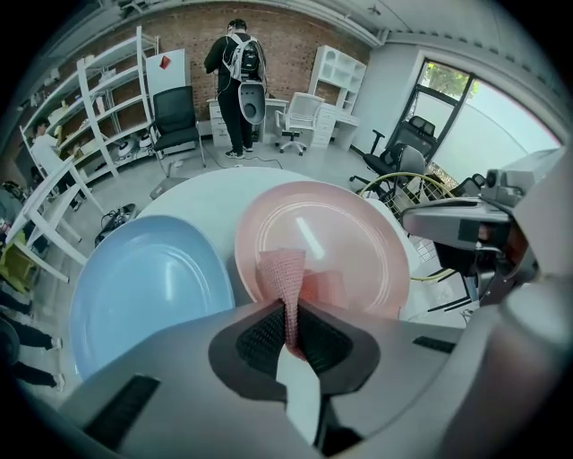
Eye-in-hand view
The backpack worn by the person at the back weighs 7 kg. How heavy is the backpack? 7 kg
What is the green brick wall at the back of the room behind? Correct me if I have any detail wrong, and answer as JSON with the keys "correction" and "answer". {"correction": "The brick wall is reddish-brown, not green.", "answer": "It is behind the shelves and desks."}
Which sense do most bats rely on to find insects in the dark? Most insect-eating bats rely on hearing, using the echoes of their own calls to locate prey.
What distance is the spot at pixel (327, 133) from the camera at? (Unit: cm) Digits only. 204.2
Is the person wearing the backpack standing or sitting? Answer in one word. Standing
How far off is the pink plate at (331, 234) from whoever took this picture? (Unit: cm) Digits only. 22.8
Give me the range from the camera to the spot at pixel (408, 251). (Unit: cm) Digits only. 49.4
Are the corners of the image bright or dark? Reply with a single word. Dark
